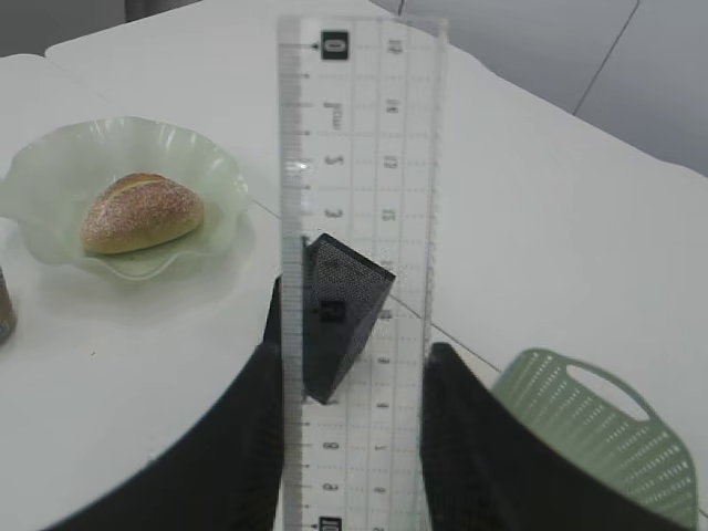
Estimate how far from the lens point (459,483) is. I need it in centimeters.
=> 7.1 cm
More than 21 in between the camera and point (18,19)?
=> yes
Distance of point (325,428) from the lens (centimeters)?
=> 11.5 cm
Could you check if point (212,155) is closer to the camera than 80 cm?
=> yes
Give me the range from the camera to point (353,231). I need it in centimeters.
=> 10.7 cm
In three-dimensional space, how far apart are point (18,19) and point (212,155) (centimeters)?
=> 97.6 cm
